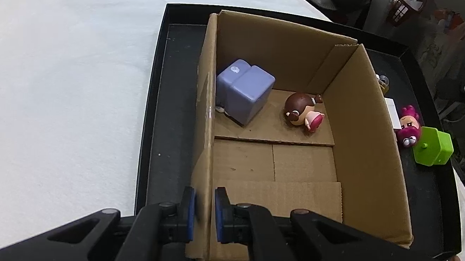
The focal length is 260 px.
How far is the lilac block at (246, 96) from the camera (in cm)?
24.6
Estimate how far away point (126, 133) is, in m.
0.260
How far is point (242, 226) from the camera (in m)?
0.096
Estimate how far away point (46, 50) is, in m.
0.309
